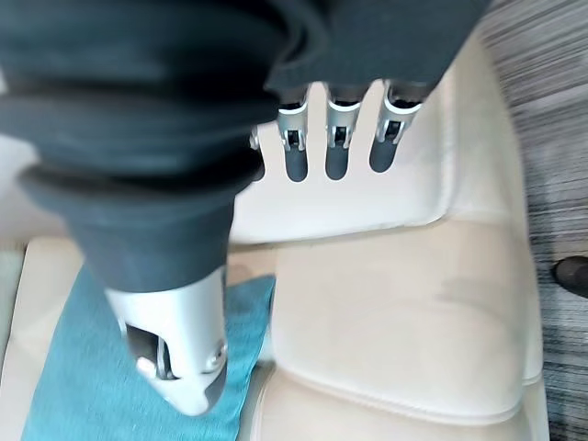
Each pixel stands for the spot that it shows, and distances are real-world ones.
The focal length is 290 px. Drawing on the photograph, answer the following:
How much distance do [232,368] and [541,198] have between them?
2.021ft

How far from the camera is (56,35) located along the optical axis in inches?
1.45

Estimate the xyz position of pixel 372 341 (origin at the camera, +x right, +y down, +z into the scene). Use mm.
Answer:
(102, 118, 321)

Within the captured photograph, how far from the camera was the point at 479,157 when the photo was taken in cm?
29.6

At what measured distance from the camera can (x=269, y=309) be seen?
43.6 centimetres

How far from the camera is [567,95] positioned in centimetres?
52.4

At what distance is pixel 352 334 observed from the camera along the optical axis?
0.337 meters

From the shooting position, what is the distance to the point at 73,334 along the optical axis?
42.6cm

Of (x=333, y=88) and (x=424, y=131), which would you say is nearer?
(x=333, y=88)

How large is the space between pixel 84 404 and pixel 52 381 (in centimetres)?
7.9

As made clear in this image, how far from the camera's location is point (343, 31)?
0.066m

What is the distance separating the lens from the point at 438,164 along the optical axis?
277mm

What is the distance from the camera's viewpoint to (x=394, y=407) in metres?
0.296

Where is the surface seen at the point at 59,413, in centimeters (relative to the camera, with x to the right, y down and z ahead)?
(-30.6, 24.9, 40.0)

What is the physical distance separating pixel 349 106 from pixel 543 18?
2.445 feet

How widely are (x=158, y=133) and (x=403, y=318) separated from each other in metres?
0.316

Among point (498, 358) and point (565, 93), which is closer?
point (498, 358)

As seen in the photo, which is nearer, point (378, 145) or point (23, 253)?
point (378, 145)

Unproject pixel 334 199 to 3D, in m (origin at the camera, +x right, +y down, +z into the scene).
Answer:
(0.060, -0.038, 0.317)

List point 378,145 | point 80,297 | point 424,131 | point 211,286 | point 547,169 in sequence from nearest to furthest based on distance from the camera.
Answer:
1. point 211,286
2. point 378,145
3. point 424,131
4. point 80,297
5. point 547,169

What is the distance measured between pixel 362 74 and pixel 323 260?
0.311 meters

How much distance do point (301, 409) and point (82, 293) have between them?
0.380 meters

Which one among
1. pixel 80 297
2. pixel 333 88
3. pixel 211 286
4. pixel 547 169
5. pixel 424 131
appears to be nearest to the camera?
pixel 211 286
